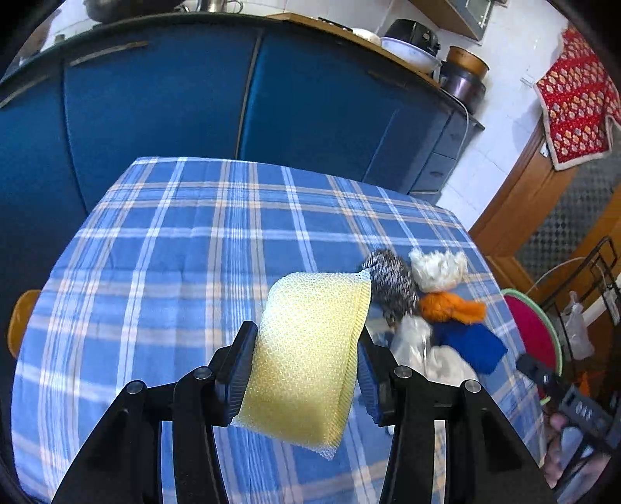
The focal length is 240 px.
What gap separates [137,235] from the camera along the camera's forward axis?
0.191 metres

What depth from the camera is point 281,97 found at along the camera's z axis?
425 millimetres

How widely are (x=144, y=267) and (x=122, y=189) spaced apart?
143 mm

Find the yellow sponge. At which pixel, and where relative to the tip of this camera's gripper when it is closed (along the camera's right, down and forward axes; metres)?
(311, 349), offset (0.003, 0.001, -0.033)

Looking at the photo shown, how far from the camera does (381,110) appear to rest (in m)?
0.579

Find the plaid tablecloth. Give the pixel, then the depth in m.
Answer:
[175,271], 0.179 m

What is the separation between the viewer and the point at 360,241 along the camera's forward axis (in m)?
0.261

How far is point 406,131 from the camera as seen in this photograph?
0.700 m

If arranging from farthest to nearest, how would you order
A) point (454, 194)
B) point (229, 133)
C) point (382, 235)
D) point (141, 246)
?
point (454, 194) > point (229, 133) > point (382, 235) > point (141, 246)

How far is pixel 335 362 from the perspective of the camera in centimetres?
9.5

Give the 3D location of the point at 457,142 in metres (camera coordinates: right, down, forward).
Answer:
(0.769, -0.620, 0.916)

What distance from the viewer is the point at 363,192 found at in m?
0.339

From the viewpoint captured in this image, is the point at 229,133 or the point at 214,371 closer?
the point at 214,371

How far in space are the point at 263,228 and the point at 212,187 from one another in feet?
0.301

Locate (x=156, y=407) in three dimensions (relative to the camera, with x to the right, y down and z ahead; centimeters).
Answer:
(-5.0, 4.8, 5.8)

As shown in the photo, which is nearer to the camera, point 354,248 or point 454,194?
point 354,248

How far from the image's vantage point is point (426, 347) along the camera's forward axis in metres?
0.155

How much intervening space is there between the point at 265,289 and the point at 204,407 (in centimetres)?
13.4

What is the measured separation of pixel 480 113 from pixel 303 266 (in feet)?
4.683
